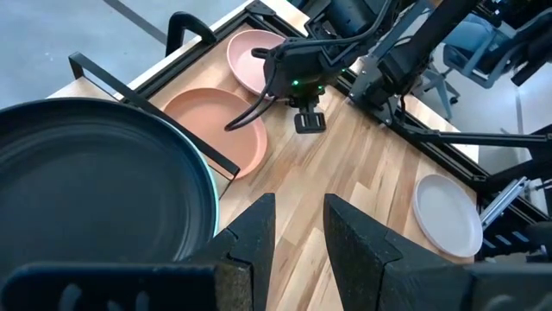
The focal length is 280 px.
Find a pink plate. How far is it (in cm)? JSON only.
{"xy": [203, 108], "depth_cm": 51.6}
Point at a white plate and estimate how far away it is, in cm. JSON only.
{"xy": [445, 212], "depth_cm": 63.8}
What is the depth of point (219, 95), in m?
0.53
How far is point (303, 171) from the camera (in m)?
0.54
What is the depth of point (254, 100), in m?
0.57
